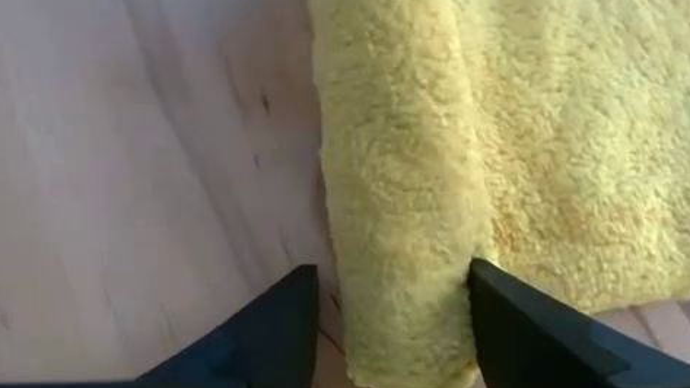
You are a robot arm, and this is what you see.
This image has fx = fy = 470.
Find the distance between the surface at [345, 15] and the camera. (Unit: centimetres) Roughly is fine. 11 cm from the camera.
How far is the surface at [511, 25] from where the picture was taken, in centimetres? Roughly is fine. About 14 cm.
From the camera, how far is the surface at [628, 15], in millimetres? Roughly 142 mm from the viewpoint.
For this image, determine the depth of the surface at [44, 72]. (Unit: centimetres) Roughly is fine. That's 12 cm.
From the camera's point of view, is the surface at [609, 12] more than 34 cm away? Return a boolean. false
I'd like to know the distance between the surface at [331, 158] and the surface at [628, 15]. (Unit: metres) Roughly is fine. Estimated: 0.11 m.
